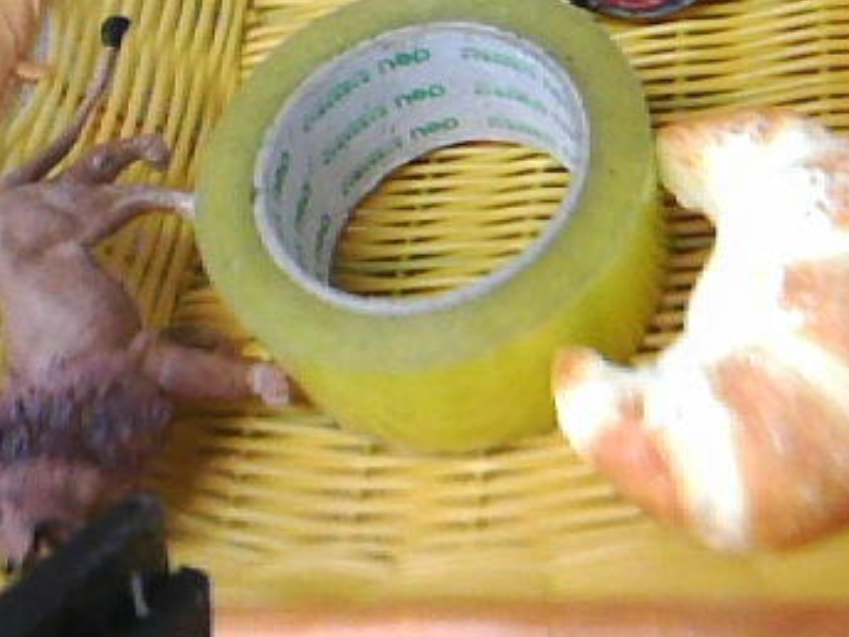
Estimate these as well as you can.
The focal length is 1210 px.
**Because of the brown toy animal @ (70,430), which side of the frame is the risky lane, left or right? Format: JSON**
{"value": "left"}

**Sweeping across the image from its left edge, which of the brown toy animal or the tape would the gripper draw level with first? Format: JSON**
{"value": "the brown toy animal"}

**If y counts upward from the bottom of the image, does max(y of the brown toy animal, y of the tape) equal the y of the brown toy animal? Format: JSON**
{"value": "no"}

